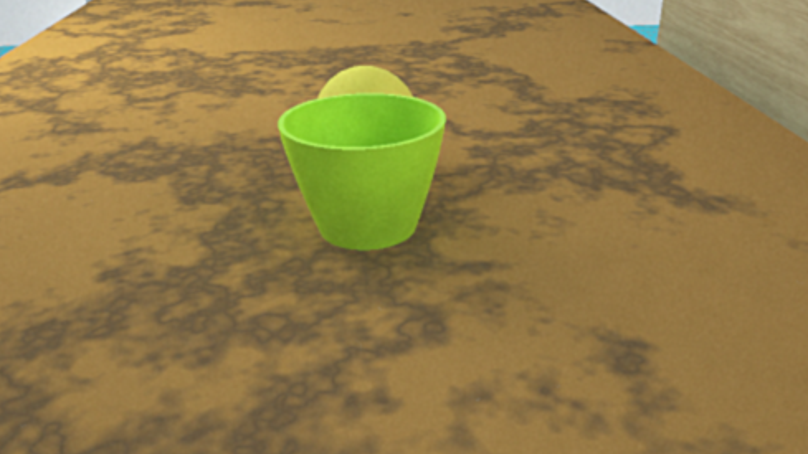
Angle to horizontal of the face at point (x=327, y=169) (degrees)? 78 deg
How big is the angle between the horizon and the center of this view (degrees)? 28 deg
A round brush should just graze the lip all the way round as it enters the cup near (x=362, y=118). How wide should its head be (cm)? 8.4 cm
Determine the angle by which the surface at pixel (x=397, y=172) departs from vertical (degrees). 12 deg
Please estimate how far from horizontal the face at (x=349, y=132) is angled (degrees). 76 deg
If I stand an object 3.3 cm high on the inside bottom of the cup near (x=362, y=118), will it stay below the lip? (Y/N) Y
